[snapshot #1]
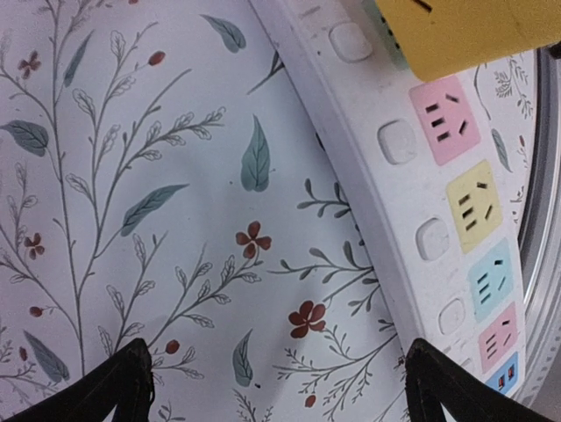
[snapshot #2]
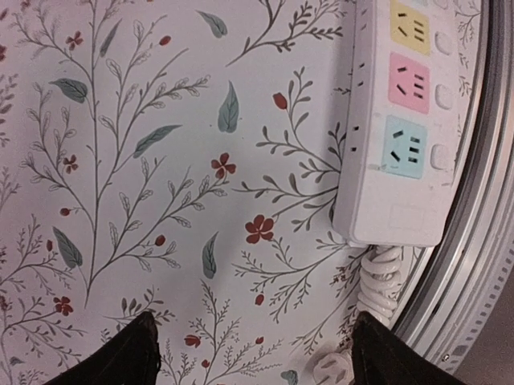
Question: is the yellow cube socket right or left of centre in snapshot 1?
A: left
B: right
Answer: B

